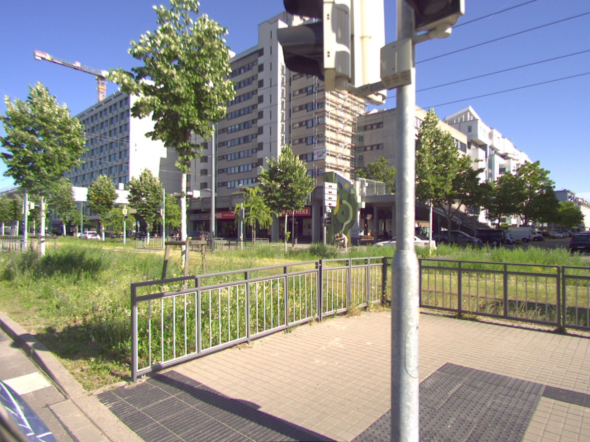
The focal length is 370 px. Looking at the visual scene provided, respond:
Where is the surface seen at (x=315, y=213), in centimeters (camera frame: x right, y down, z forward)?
(264, -90, 4538)

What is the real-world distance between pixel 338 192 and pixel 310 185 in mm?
19754

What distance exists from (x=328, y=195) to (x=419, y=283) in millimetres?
25956

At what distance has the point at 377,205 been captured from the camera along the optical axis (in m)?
39.7

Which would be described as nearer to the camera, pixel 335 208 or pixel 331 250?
pixel 331 250

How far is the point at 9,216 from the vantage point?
59.2 meters

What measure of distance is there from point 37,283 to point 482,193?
117 feet

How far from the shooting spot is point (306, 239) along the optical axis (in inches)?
2087

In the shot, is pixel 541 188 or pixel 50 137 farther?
pixel 541 188

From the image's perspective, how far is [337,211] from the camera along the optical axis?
136ft

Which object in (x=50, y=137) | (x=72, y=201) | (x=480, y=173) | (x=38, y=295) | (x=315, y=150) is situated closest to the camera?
(x=38, y=295)

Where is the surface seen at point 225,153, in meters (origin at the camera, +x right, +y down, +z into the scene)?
(-14.39, -13.65, 76.74)

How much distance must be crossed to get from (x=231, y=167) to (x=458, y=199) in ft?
158

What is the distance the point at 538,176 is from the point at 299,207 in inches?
2350

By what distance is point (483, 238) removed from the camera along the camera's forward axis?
43201 millimetres

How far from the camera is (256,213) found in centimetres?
4139

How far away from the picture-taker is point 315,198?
44.1m

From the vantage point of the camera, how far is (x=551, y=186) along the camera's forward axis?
62235mm

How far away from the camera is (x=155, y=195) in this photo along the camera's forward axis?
3320cm

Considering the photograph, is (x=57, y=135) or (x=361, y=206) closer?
(x=57, y=135)

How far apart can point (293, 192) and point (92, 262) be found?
12803 mm

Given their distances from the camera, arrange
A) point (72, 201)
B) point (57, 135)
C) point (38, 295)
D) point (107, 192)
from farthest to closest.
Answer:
point (72, 201)
point (107, 192)
point (57, 135)
point (38, 295)

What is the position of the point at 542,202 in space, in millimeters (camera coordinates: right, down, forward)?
(43815, -3238, 63644)
